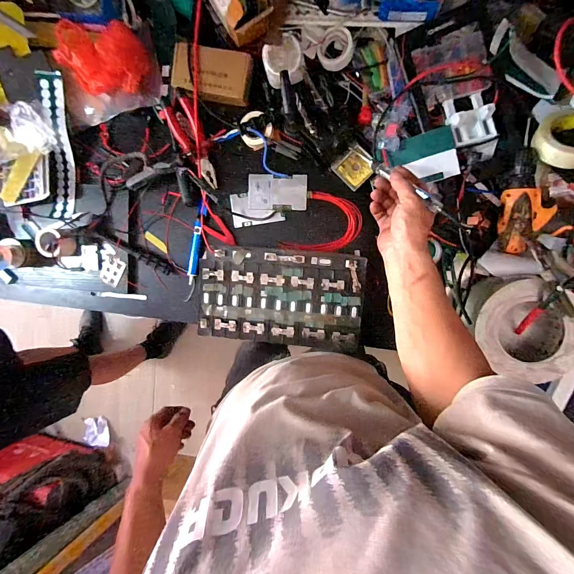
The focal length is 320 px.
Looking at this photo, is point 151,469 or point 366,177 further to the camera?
point 366,177

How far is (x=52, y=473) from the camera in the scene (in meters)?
1.421

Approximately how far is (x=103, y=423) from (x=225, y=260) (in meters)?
1.491

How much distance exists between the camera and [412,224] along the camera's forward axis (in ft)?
1.480

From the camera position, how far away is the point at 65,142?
669 millimetres

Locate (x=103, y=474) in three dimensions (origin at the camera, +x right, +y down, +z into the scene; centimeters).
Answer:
(-92.8, 94.8, 160.1)

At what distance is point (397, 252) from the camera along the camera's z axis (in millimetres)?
466

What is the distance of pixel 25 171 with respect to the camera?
670 millimetres

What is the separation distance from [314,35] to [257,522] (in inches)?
29.76

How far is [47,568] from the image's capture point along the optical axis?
1.196 metres

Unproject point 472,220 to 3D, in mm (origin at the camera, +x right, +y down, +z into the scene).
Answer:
(367, -132, 625)

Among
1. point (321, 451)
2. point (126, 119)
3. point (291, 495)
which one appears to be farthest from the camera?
point (126, 119)

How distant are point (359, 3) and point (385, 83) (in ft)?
0.458

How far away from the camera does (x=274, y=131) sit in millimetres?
643

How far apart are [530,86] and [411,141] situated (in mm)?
215

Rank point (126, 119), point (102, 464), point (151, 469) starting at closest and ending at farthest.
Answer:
point (151, 469) → point (126, 119) → point (102, 464)

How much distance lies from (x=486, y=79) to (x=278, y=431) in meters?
0.693

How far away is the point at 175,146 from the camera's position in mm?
669

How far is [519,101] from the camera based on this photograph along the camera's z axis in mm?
555

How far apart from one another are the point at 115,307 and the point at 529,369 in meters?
0.865

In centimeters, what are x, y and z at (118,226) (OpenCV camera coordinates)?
(-36.9, -13.3, 69.4)

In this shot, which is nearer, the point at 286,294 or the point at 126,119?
the point at 286,294

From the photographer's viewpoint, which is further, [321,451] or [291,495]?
[321,451]
